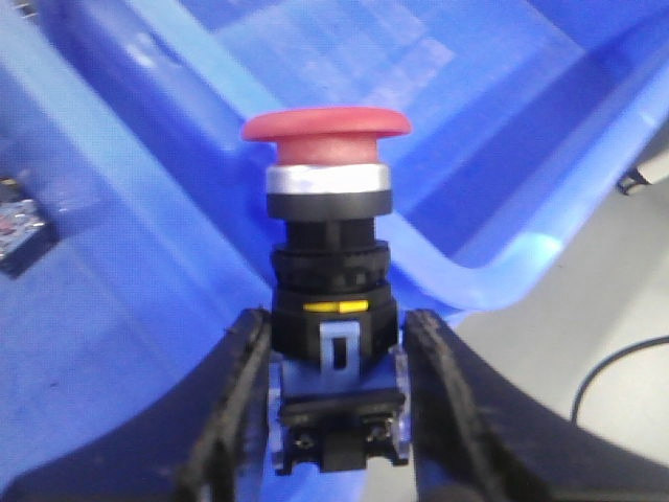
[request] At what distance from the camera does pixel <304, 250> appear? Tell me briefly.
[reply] The distance from the camera to pixel <304, 250> is 11.3 cm.
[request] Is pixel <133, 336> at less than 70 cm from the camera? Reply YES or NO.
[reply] YES
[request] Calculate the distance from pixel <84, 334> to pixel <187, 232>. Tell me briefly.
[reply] As the crow flies, pixel <84, 334> to pixel <187, 232> is 16.9 cm.
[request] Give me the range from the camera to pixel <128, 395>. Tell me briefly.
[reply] In this image, the depth of pixel <128, 395> is roughly 29.5 cm.
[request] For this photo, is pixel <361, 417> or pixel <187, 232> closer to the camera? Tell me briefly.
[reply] Looking at pixel <361, 417> and pixel <187, 232>, the camera sits closer to pixel <361, 417>.
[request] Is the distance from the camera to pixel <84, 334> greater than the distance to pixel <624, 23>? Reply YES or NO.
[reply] NO
